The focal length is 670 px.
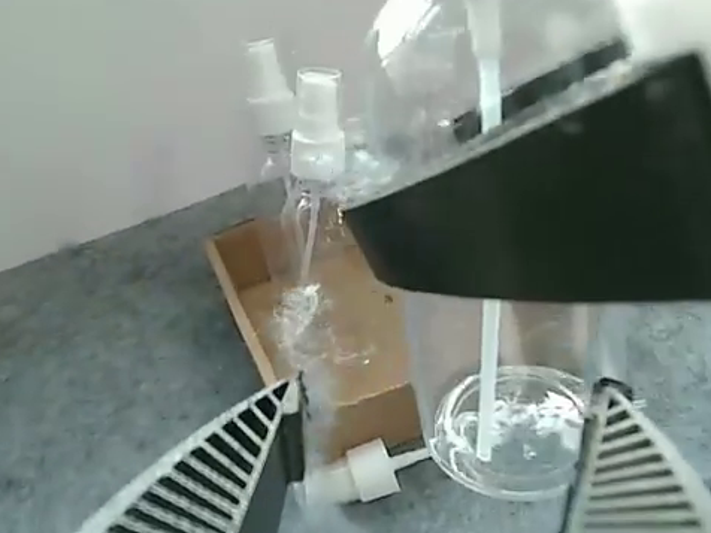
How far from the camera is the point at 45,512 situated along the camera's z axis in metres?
0.296

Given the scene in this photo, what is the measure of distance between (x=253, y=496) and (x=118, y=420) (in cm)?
25.8

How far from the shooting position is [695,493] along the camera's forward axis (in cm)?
9.0

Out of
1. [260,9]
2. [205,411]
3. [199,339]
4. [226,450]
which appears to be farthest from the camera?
[260,9]

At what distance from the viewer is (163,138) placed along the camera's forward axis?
0.455 m

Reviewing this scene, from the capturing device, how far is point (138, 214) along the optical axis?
47.8 cm

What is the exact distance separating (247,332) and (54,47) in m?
0.210

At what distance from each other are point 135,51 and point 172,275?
0.461 feet

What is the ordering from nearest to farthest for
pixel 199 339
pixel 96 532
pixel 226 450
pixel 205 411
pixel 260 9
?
pixel 96 532, pixel 226 450, pixel 205 411, pixel 199 339, pixel 260 9

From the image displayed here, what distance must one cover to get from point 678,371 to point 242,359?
0.693ft

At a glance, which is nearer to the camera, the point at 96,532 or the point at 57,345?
the point at 96,532

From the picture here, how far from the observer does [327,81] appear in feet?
1.009

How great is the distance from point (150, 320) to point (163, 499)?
0.315 m

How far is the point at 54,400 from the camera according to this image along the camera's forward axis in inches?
13.90

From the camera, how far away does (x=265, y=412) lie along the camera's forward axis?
0.406ft

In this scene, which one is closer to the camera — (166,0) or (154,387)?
(154,387)

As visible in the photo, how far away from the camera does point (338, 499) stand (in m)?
0.280

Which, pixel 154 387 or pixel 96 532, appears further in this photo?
pixel 154 387

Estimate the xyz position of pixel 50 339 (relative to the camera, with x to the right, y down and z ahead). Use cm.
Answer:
(-18.3, 4.4, 39.5)

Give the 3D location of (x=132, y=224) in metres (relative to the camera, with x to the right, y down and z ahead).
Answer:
(-0.161, -0.030, 0.481)

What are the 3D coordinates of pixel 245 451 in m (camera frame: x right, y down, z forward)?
(-0.018, 0.030, 0.109)

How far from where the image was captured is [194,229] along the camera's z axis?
1.528ft
